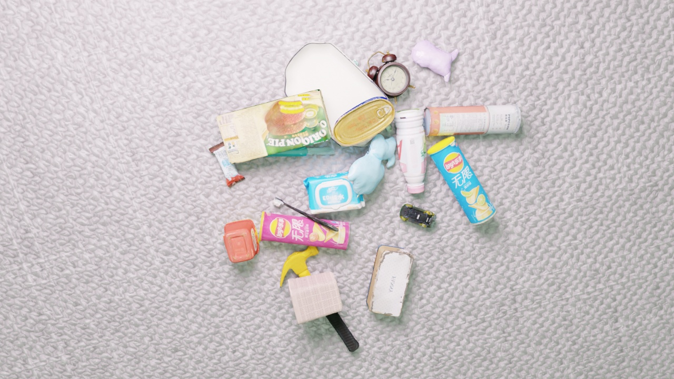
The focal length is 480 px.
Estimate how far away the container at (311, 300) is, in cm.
114.7
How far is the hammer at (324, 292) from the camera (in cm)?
121.4
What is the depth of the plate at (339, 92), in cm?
111.0
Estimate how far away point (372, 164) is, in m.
1.093
